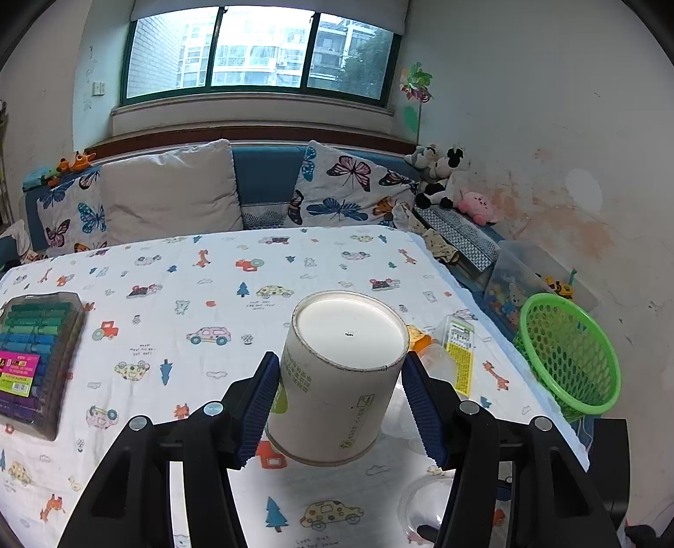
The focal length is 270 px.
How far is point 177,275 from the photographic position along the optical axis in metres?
0.360

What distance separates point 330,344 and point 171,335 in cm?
26.2

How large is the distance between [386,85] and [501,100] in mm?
1086

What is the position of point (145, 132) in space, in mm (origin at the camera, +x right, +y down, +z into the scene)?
(-1105, -847, 1107)

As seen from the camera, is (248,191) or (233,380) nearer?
(233,380)

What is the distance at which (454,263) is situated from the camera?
3.678ft

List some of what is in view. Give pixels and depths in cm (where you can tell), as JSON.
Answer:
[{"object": "bench", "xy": [269, 183], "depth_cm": 111.0}, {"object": "upside-down paper cup", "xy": [340, 385], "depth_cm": 9.6}, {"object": "green basket", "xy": [566, 359]}]

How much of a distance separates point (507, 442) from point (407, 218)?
3.856 feet

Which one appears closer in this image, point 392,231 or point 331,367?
point 331,367

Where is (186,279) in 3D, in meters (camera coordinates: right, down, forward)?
(-0.224, 0.006, 0.355)

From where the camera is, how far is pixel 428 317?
37.3 centimetres

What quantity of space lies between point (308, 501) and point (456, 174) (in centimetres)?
138.2

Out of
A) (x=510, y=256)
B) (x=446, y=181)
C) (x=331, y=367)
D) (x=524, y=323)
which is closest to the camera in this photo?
(x=331, y=367)

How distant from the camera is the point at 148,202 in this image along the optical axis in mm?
811

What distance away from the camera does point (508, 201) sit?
105.5 cm

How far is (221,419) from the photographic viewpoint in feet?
0.223

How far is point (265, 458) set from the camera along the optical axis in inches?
7.28

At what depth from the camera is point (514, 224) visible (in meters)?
1.043
